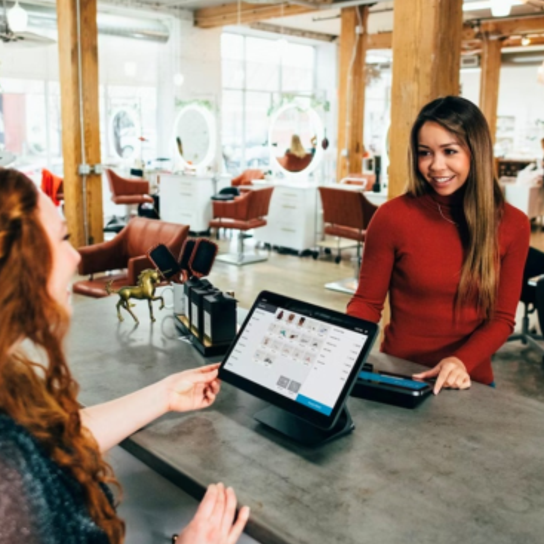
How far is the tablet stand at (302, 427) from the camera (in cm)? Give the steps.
Opposite edges: (253, 417), (352, 419)
Actual size ≈ 22.2 cm
Size in the image = √((352 − 253)² + (419 − 417)²) = 99 px
Focal length ≈ 650 px
Distance from the camera = focal length × actual size ÷ size in the image = 650 × 22.2 ÷ 99 = 145.8 cm
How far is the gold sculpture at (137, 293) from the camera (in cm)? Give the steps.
Opposite edges: (152, 268), (152, 322)
Actual size ≈ 19.4 cm
Size in the image = 322 − 268 = 54 px
Distance from the camera = focal length × actual size ÷ size in the image = 650 × 19.4 ÷ 54 = 233.5 cm
